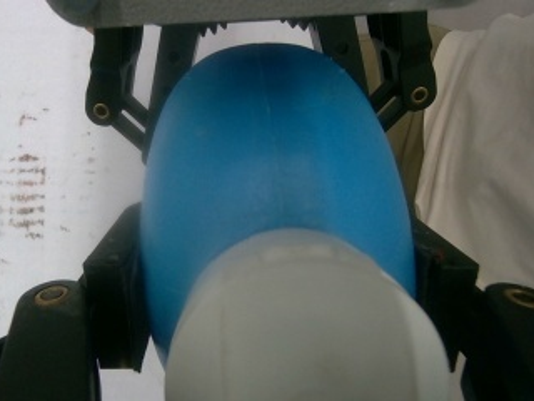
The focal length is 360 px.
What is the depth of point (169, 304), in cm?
7.2
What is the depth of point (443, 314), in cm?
7.4
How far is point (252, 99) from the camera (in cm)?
7.3
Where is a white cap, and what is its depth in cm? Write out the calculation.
Position in the image: (307, 335)
Edges: (182, 314), (424, 314)
Span in pixels = 424 − 182 = 242 px
Actual span ≈ 3.6 cm
Distance = focal length × actual span / span in pixels = 360 × 3.6 / 242 = 5.4 cm
